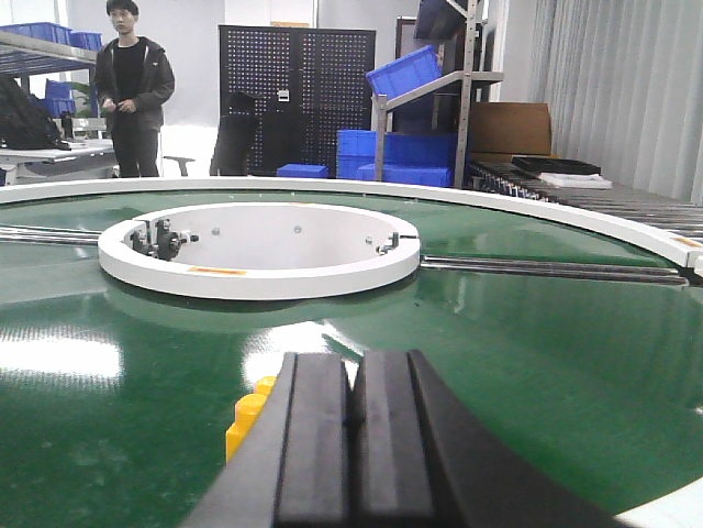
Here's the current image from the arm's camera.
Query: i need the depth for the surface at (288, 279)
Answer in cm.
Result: 74.8
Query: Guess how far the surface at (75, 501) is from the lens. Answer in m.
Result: 0.362
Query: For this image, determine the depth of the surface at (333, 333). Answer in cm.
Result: 65.8
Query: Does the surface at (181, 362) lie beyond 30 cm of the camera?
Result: yes
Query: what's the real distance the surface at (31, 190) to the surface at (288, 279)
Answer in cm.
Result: 104.7
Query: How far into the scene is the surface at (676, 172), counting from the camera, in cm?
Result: 243.9
